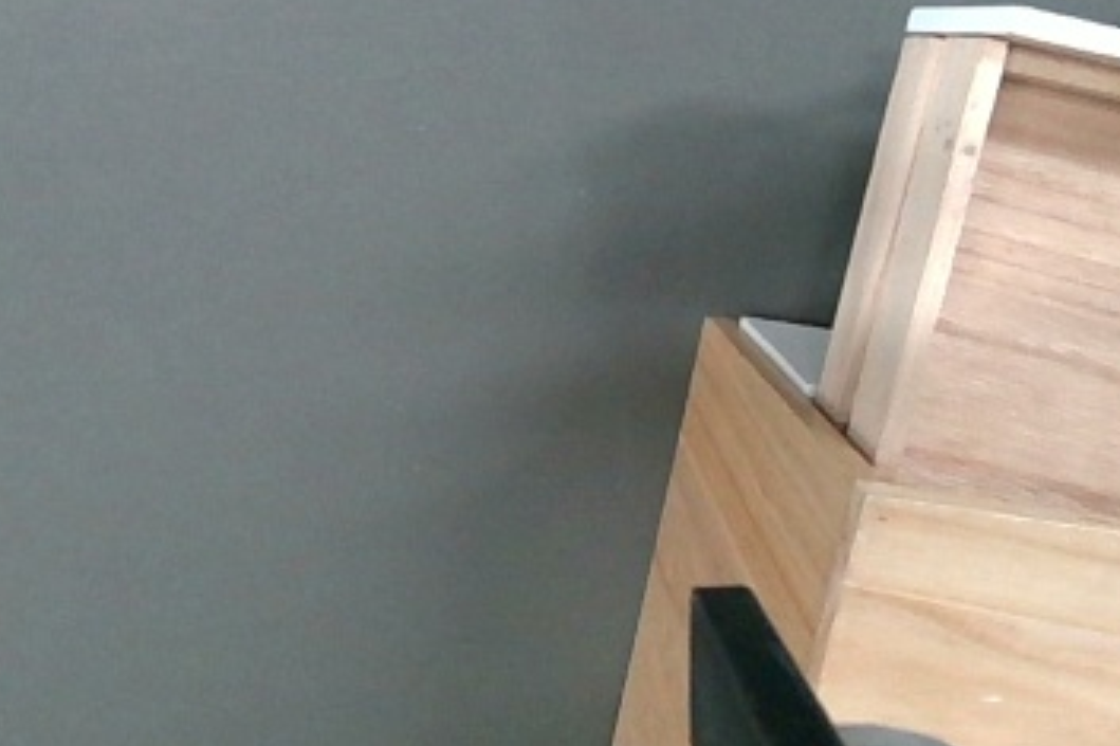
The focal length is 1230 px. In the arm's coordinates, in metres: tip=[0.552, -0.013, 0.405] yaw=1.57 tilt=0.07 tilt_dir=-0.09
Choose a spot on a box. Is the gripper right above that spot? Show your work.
Box: pixel (1042, 715)
Spot straight below the gripper: (399, 205)
Gap right in the image ~ 0.206 m
Gap up in the image ~ -0.139 m
Image right, in the arm's axes = (cos(yaw), sin(yaw)) = (cos(1.57), sin(1.57)) = (0.001, 1.000)
Image up, in the arm's axes = (-sin(yaw), cos(yaw)) = (-1.000, 0.001)
Move = gap right * image right + gap up * image up = 0.206 * (0.001, 1.000) + (-0.139) * (-1.000, 0.001) = (0.139, 0.206) m
New position = tip + move = (0.552, -0.013) + (0.139, 0.206) = (0.691, 0.193) m
Length of the move = sqrt(0.139**2 + 0.206**2) = 0.249 m
Lined up (within 0.02 m)? 0.249 >= 0.02, so no
